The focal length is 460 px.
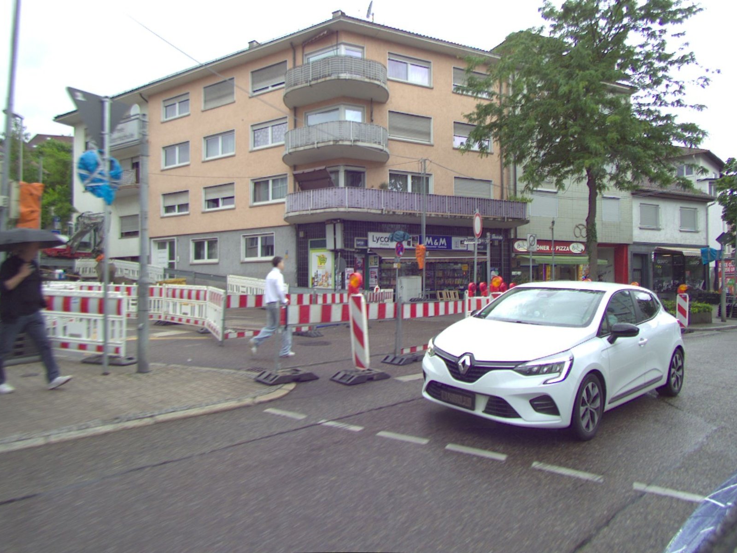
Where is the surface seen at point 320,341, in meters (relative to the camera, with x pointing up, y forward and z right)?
(-1.32, 9.57, -1.01)

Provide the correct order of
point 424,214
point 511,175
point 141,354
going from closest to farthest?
1. point 141,354
2. point 424,214
3. point 511,175

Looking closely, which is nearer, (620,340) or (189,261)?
(620,340)

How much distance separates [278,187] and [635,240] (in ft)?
71.4

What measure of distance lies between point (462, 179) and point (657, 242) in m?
14.9

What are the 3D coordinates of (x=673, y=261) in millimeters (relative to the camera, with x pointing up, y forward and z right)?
(1074, 33911, 21999)

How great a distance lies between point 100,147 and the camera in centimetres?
687

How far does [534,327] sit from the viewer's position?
4652 millimetres

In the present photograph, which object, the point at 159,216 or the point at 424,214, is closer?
the point at 424,214

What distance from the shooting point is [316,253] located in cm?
2147

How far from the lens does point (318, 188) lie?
64.7 feet

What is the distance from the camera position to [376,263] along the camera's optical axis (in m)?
21.7

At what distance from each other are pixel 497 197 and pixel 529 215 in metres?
3.32

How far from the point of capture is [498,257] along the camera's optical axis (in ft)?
79.9

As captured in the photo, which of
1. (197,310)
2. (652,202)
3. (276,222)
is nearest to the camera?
(197,310)

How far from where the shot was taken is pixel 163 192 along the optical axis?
26.9 metres

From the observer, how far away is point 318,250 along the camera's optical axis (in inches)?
844

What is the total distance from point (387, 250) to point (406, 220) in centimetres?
202

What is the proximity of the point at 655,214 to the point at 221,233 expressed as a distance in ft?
87.7

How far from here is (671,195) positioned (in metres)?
30.1

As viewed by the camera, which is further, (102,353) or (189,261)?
(189,261)

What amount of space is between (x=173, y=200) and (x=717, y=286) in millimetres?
36087

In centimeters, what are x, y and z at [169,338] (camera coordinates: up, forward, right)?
(-126, 961, -425)
